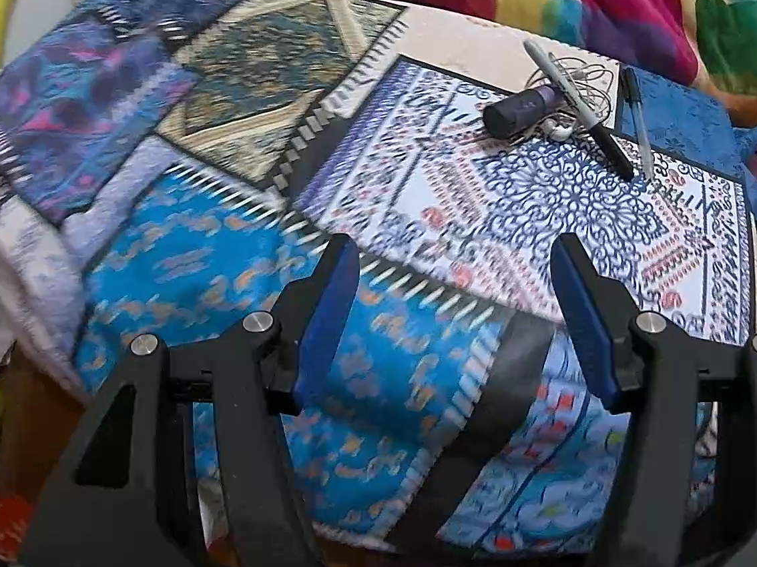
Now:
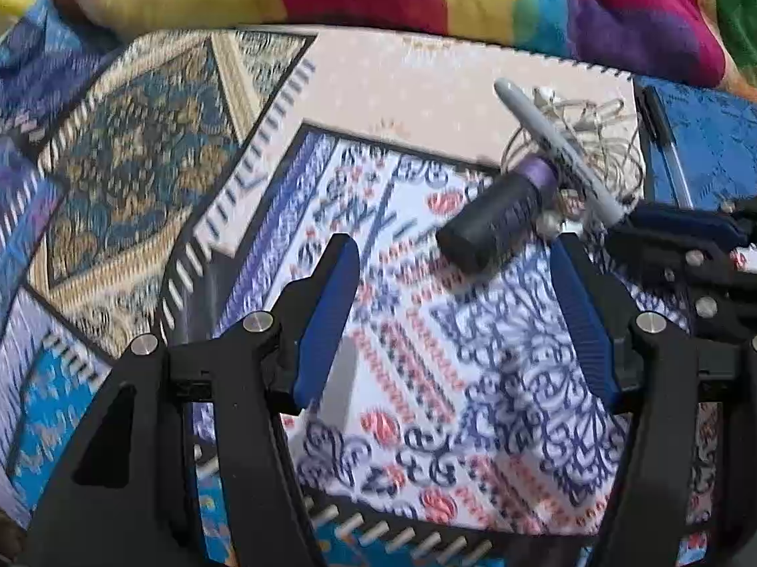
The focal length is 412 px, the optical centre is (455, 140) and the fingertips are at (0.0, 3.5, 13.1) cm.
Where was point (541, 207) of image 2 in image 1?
[545, 115]
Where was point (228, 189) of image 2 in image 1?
[346, 84]
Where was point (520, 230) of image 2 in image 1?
[530, 122]
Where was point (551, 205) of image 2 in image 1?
[552, 116]
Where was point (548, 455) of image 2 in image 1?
[535, 255]
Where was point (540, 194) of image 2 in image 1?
[545, 103]
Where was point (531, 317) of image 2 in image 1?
[532, 174]
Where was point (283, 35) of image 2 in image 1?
[383, 4]
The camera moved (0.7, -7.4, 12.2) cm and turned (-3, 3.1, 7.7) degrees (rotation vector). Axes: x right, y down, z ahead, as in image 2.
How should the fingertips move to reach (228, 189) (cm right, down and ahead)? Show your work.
In image 1: (346, 84)
Lens distortion: too large to triangulate
Depth ≈ 18.9 cm
Right of the camera ≈ -11.8 cm
Down from the camera ≈ 2.6 cm
From the fingertips = (right, down, depth) - fingertips = (-11.8, 2.6, 18.9) - (0.0, 3.5, 13.1) = (-11.8, -0.9, 5.8) cm
Between the fingers? no
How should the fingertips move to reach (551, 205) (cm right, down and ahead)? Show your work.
In image 1: (552, 116)
Lens distortion: small
With the camera's turn undone = (552, 116) rotated by (3, -3.1, -7.7) degrees = (524, 83)
Disparity in y = 83 - 205 = -122 px
Pixels from centre = 83 - 140 = -57 px
Depth = (focal length * move down - pixels from centre * move ahead) / disparity = (412 * (-7.4) - (-57) * 12.2) / (-122) = (-3048.8 - (-695.4)) / (-122) = -2353.4 / (-122) = 19.3 cm
Right of the camera = (x - centre x) * depth / focal length = (551 - 455) * 19.3 / 412 = 4.5 cm
Down from the camera = (y - centre y) * depth / focal length = (205 - 140) * 19.3 / 412 = 3.0 cm
From the fingertips = (right, down, depth) - fingertips = (4.5, 3.0, 19.3) - (0.0, 3.5, 13.1) = (4.5, -0.5, 6.2) cm
Between the fingers? no
